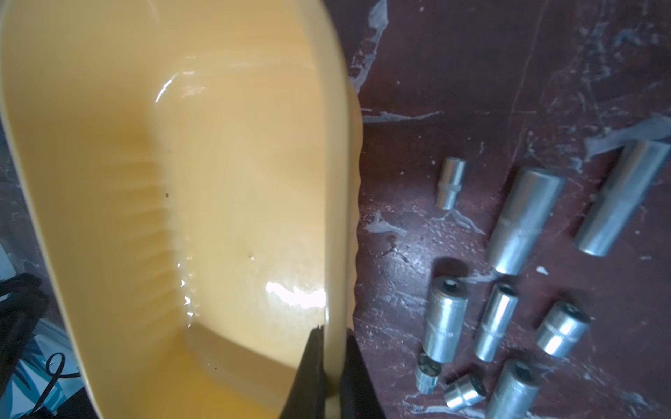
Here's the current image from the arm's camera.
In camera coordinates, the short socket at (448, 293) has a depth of 13.2 cm.
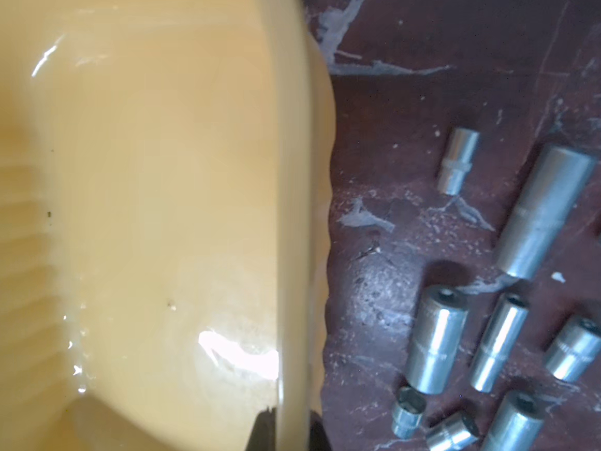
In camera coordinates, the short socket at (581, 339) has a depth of 14.6 cm.
